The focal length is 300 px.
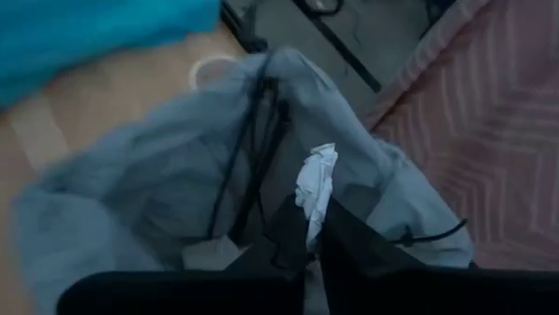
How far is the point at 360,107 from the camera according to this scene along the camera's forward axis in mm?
1492

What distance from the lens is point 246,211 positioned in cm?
31.3

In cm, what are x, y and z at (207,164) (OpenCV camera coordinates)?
(-5.6, 0.5, 23.5)

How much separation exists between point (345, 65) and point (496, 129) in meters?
0.89

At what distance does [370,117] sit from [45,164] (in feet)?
3.39

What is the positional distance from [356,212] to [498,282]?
0.20 meters

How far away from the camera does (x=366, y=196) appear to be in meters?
0.21

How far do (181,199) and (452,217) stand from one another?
0.20 meters

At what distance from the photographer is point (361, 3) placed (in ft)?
6.07

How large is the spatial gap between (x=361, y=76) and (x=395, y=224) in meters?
1.50

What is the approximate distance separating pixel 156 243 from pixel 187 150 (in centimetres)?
10.4

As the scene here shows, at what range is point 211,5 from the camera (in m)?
0.48

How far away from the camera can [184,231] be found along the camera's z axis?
273mm

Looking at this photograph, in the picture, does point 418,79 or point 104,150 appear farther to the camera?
point 418,79

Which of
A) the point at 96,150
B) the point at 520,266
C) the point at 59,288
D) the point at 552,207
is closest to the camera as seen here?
the point at 59,288

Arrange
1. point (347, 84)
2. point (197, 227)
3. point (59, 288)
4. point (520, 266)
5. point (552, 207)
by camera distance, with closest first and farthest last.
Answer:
point (59, 288) → point (197, 227) → point (552, 207) → point (520, 266) → point (347, 84)

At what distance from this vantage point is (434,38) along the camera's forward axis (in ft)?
2.76

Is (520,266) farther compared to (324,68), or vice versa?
(324,68)

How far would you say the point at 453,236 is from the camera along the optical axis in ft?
0.60

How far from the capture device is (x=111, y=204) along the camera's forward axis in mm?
177

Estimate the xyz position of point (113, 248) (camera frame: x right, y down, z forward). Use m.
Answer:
(-0.084, 0.046, 0.151)

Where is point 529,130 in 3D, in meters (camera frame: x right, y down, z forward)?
(0.649, -0.071, 0.776)

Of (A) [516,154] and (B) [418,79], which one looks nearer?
(A) [516,154]
